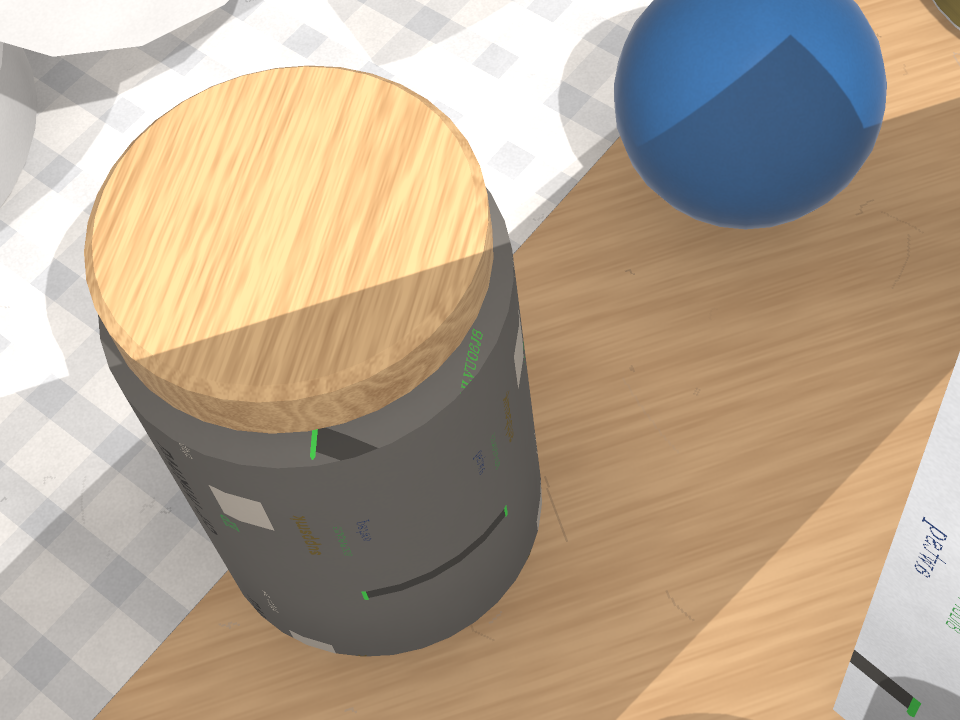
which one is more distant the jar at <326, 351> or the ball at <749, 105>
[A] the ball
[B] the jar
[A]
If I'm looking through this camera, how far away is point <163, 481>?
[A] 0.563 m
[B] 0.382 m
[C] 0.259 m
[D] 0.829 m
[B]
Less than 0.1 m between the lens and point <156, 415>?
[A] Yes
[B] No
[B]
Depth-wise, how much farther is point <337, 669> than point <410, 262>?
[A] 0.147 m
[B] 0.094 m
[B]
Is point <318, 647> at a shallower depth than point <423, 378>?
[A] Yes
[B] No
[B]
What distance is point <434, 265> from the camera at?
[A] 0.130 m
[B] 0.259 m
[B]
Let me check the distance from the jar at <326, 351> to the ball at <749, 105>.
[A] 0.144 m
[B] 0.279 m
[A]
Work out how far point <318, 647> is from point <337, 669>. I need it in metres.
0.008 m
